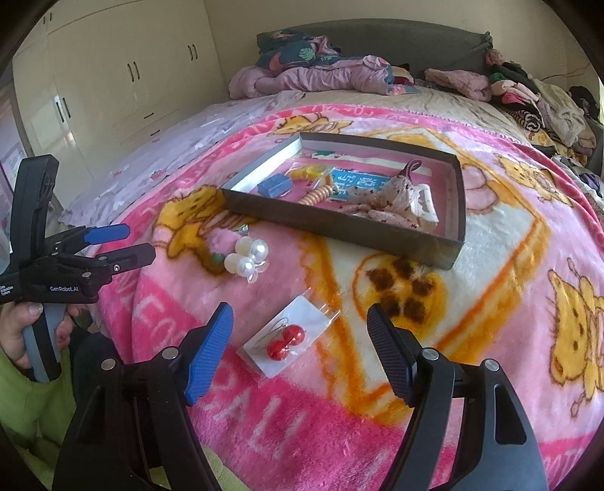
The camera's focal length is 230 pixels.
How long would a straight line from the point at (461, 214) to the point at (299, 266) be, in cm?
Around 18.9 cm, point to point.
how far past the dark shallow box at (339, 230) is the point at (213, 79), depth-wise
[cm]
Depth difference is 188.1 cm.
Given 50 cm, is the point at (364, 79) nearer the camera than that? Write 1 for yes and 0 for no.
0
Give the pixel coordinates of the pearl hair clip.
(247, 257)
